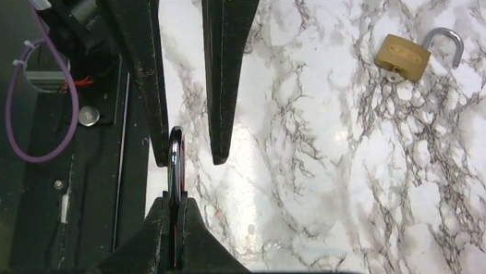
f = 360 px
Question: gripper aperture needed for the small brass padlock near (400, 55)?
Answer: Approx. 0.066 metres.

